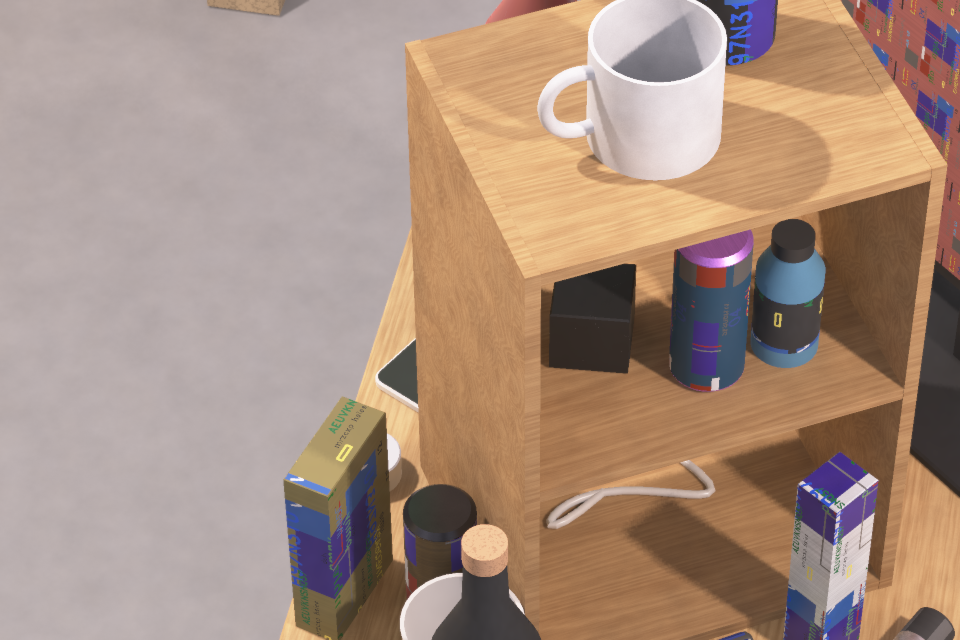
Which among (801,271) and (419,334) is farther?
(419,334)

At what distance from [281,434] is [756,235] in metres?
1.144

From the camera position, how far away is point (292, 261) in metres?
3.621

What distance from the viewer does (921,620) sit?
7.879ft

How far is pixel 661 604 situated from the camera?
2441 mm

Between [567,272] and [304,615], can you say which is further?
[304,615]

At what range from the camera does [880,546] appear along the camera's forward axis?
2.432m

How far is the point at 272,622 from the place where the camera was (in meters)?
3.282

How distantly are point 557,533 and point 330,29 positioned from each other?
1497 mm

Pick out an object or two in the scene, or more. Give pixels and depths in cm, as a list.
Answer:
- can (711,311): 223.0 cm
- mug (644,111): 208.8 cm

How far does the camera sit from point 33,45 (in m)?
3.863

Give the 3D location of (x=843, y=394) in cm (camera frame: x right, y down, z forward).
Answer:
(25.4, 5.2, 229.3)

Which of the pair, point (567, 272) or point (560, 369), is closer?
point (567, 272)

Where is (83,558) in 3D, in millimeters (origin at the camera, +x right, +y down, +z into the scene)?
(-403, 243, 3340)

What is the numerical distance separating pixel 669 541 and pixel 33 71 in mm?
1574

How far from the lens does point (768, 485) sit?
2.518m

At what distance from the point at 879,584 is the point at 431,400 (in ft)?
1.190

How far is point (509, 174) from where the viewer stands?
2138 millimetres
